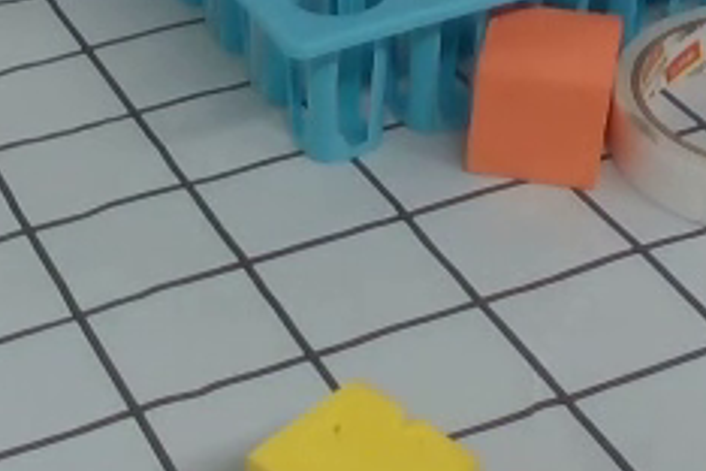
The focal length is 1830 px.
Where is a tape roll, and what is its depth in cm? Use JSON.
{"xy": [704, 188], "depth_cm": 49.4}
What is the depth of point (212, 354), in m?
0.47
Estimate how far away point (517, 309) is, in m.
0.47
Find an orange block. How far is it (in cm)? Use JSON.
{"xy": [541, 83], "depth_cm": 49.7}
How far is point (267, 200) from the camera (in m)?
0.52
